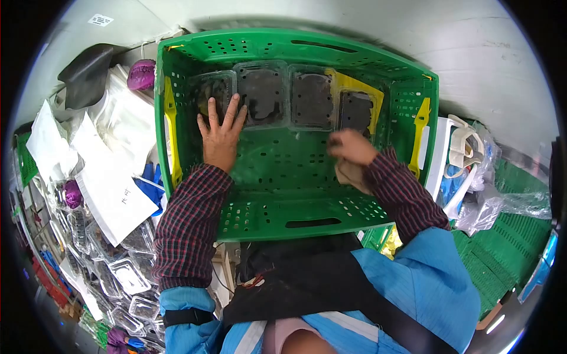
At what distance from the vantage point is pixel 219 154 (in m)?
0.344

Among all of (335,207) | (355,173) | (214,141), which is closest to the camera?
(214,141)

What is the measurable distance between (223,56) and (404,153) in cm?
54.2

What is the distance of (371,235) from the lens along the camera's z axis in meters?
1.286

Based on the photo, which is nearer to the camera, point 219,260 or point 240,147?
point 240,147

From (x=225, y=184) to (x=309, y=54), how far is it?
1.131ft

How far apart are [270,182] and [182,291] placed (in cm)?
38.4

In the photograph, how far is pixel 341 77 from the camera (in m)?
0.438

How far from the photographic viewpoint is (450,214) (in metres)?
0.507

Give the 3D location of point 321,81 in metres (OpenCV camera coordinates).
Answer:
(0.087, -0.261, 0.414)

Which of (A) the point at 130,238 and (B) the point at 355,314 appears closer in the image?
(B) the point at 355,314

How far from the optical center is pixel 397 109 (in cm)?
45.3

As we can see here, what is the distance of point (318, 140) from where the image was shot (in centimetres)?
50.7

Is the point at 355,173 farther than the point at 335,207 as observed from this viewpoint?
No

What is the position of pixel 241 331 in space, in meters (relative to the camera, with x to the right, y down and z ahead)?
(-0.049, 0.157, 0.139)

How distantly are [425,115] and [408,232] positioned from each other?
29.6cm

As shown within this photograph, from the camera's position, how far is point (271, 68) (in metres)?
0.360

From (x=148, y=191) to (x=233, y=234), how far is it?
0.267 metres

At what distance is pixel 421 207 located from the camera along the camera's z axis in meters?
0.275

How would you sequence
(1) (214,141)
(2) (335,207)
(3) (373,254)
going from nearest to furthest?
(3) (373,254), (1) (214,141), (2) (335,207)

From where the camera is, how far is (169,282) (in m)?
0.206

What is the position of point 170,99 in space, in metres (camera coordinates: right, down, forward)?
(-0.219, -0.155, 0.263)

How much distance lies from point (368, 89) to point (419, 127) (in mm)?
188
